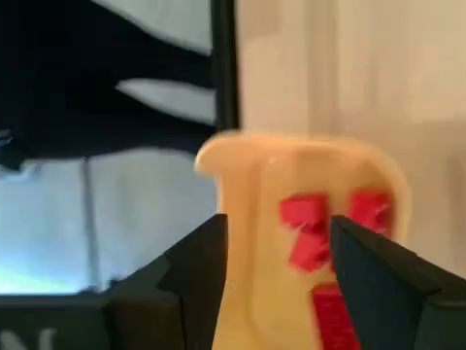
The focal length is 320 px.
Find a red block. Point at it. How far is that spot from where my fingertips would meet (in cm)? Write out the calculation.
Where the fingertips would meet: pixel (281, 226), depth: about 10.9 cm
Red block: pixel (304, 207), depth: about 23.9 cm
Forward = object depth - fingertip depth = 23.9 - 10.9 = 13.0 cm
Right of the fingertips: about 3.0 cm
Down from the fingertips: about 0.8 cm
Total distance = sqrt(forward^2 + right^2 + down^2) = sqrt(13.0^2 + 3.0^2 + 0.8^2) = 13.4 cm
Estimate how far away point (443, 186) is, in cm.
21.8
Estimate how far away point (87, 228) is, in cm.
184.6
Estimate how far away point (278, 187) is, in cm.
28.4
